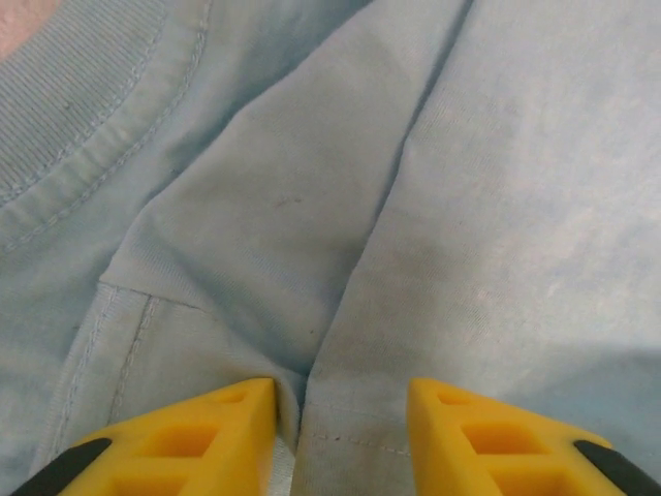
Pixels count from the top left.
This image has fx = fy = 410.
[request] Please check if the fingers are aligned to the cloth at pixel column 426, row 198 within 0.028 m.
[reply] nope
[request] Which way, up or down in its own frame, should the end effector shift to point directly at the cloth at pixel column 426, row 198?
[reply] You'd move up.
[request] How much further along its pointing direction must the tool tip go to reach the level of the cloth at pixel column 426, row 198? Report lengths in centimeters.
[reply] Around 2.5 cm forward.
